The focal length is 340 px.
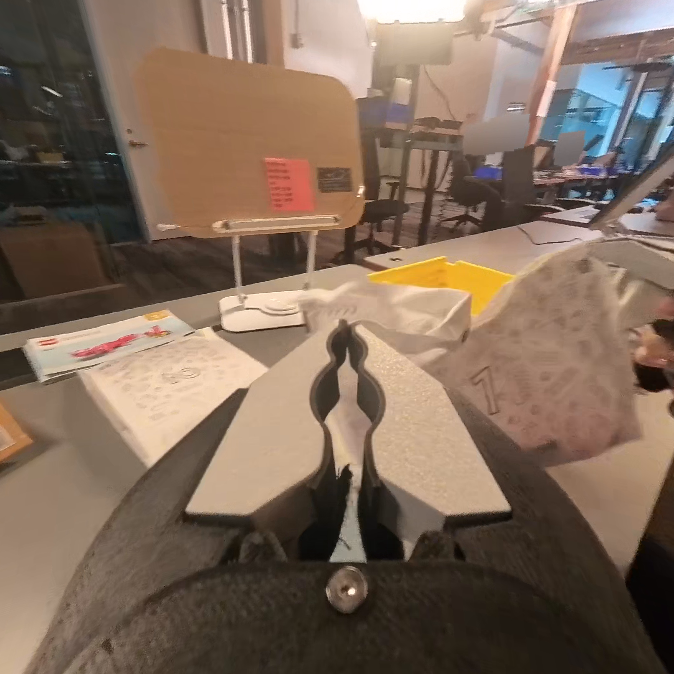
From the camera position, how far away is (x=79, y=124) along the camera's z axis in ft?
11.332

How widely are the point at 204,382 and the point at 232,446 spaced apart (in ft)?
1.189

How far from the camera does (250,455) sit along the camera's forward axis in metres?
0.075

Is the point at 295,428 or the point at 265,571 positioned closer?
the point at 265,571

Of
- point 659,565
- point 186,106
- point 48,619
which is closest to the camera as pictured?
point 48,619

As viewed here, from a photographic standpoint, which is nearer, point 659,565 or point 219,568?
point 219,568

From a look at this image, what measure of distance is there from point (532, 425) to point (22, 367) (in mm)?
613

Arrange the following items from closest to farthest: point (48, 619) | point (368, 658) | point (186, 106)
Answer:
point (368, 658) → point (48, 619) → point (186, 106)

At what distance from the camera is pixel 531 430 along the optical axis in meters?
0.218

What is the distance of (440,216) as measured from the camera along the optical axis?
16.170 ft

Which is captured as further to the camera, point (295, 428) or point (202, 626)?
point (295, 428)

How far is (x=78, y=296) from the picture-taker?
2443 millimetres

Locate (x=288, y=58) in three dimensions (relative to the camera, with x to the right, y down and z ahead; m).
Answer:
(-0.594, -3.413, 4.477)

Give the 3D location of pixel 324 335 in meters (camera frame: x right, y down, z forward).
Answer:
(-0.004, 0.000, 0.121)

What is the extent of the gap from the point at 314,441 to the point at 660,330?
1.007ft

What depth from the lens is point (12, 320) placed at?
6.878 ft

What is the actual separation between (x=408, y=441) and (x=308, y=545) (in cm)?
23.2

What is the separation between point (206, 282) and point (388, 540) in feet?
9.136

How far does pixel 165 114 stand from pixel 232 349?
13.07 inches

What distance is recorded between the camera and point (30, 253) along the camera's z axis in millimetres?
2310

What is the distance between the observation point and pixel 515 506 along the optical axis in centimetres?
6.2

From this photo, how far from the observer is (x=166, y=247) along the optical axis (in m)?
3.617

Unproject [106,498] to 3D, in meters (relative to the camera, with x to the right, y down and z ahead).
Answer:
(-0.203, 0.144, 0.296)
